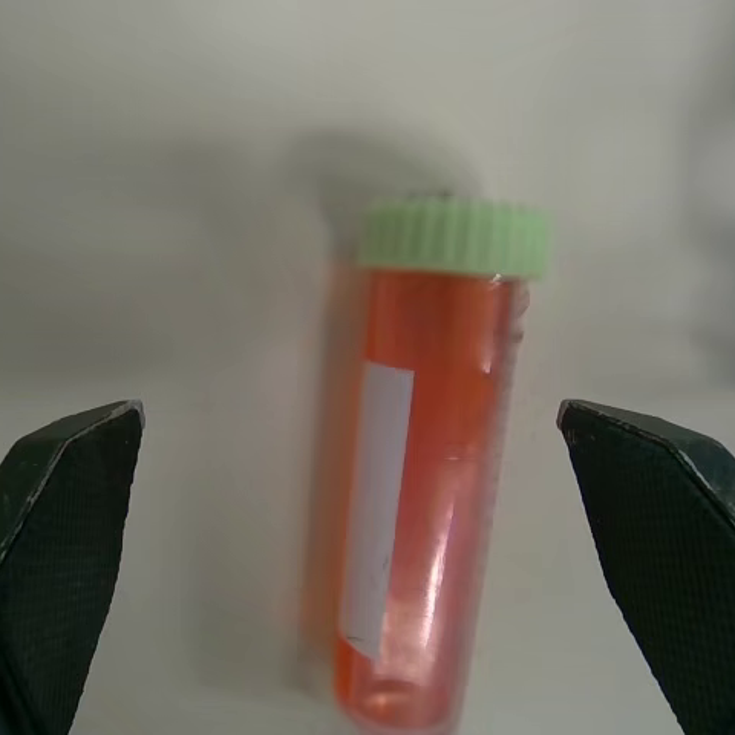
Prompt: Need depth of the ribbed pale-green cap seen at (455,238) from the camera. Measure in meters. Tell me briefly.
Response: The camera sees the ribbed pale-green cap seen at (455,238) at a depth of 0.108 m.

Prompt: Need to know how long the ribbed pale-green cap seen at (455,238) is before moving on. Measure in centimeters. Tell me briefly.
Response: The longest visible dimension of the ribbed pale-green cap seen at (455,238) is 3.5 cm.

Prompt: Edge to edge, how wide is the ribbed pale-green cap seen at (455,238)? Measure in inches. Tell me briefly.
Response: In reality, the ribbed pale-green cap seen at (455,238) is 0.5 in wide.

